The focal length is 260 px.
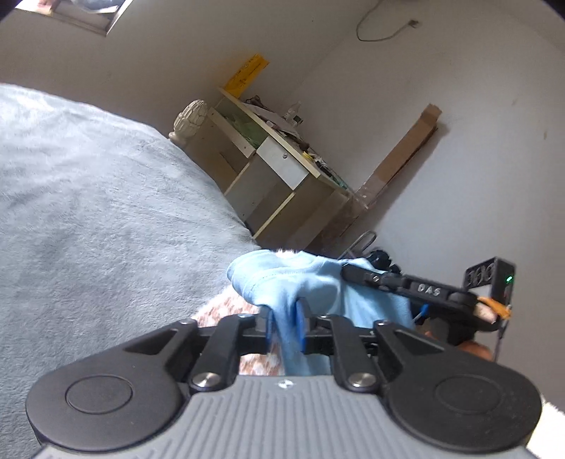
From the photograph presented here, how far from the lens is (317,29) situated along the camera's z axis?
1249 mm

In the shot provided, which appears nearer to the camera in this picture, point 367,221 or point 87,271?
point 87,271

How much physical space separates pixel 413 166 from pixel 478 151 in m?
0.38

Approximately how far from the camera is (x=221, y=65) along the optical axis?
3.792 feet

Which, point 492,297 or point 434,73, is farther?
point 434,73

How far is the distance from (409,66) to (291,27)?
0.74m

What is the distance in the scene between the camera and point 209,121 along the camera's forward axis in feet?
4.24

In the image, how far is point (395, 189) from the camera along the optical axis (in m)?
1.22

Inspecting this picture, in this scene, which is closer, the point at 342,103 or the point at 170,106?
the point at 170,106

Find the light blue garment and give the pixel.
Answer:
(283, 279)

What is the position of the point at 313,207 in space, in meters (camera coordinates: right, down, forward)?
(0.141, -0.154, 1.235)

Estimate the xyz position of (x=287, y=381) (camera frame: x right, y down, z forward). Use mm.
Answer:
(1, 35, 59)

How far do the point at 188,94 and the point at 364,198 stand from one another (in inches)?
42.18

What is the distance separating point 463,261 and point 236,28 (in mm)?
1648

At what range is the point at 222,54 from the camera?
3.636 ft

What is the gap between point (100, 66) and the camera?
0.77 meters

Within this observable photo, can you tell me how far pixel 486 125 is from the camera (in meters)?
0.97

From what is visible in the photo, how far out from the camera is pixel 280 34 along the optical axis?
1.17 m
